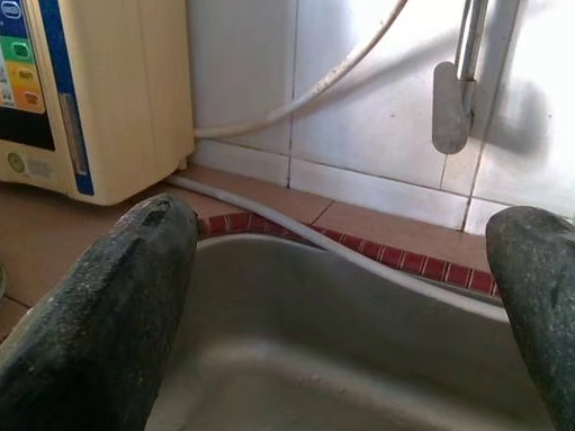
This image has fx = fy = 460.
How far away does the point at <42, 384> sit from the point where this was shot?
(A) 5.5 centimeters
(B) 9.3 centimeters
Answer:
(A)
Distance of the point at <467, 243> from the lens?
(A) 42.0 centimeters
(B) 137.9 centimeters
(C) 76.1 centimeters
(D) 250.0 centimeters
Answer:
(A)
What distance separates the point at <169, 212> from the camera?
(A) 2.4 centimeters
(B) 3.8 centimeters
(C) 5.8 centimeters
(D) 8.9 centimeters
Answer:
(D)
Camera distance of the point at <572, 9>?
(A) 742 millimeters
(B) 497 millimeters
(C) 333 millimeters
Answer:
(C)
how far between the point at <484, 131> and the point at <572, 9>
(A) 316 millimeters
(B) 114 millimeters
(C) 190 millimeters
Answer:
(B)
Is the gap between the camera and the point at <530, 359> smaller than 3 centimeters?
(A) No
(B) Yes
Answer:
(A)
